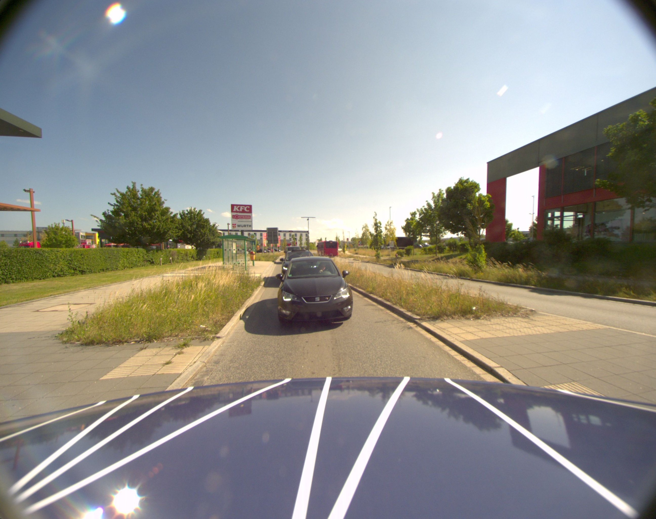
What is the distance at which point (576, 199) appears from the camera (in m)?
20.3

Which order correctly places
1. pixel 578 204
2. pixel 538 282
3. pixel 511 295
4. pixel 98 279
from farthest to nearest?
pixel 578 204, pixel 98 279, pixel 538 282, pixel 511 295

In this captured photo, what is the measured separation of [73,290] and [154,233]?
10.6 metres

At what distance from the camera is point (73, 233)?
105 feet

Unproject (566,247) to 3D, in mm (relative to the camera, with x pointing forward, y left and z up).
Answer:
(15231, -15654, 955)

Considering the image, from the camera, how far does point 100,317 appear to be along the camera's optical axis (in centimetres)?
497

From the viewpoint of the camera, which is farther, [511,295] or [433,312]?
[511,295]

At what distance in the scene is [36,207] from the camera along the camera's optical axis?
659 inches

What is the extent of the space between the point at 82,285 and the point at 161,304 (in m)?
7.17

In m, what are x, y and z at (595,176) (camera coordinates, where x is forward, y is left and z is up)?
(18.97, -21.91, 7.02)

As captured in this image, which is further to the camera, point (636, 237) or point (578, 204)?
point (578, 204)

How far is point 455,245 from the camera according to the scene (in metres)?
32.4

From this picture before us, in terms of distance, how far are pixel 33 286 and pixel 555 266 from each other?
27.3m

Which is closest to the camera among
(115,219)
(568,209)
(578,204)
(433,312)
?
(433,312)

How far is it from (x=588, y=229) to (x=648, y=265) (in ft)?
33.9

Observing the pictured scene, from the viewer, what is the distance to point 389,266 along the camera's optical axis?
22.5m

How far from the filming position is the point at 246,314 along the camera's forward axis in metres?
6.58

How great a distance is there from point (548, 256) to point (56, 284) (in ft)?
93.3

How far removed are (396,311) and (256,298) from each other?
531 centimetres

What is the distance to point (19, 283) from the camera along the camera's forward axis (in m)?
9.45

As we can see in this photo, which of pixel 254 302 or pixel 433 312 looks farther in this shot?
pixel 254 302

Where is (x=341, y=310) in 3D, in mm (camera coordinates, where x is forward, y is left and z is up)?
(4638, -249, -980)

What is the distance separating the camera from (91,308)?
648 cm
